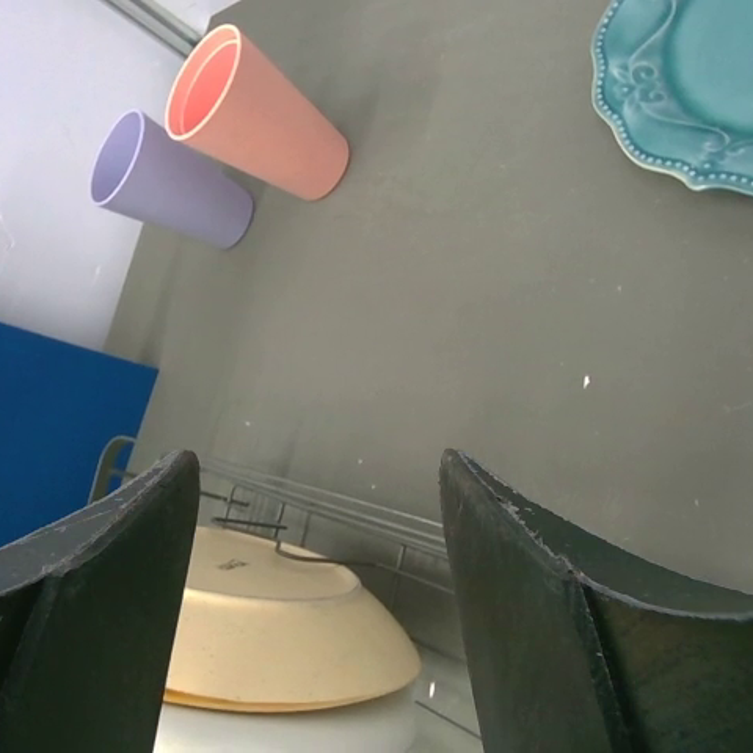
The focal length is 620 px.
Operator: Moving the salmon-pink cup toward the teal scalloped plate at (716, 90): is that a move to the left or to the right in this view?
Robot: right
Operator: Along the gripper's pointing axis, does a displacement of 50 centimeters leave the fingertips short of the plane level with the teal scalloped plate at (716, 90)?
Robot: no
